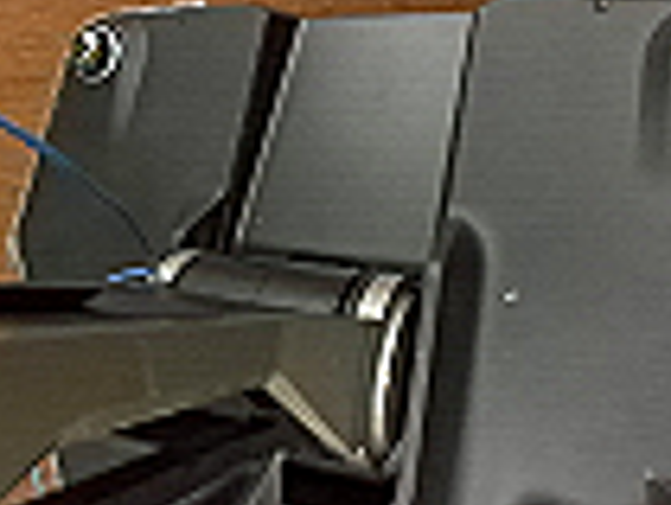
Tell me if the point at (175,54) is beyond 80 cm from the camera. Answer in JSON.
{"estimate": false}
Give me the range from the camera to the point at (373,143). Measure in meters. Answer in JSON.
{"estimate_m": 0.490}
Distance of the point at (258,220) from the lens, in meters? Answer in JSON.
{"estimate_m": 0.507}
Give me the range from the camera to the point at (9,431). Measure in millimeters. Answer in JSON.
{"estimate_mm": 156}
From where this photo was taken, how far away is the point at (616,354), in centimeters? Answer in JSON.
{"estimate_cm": 36.9}
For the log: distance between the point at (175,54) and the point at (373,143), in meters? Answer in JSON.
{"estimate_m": 0.212}
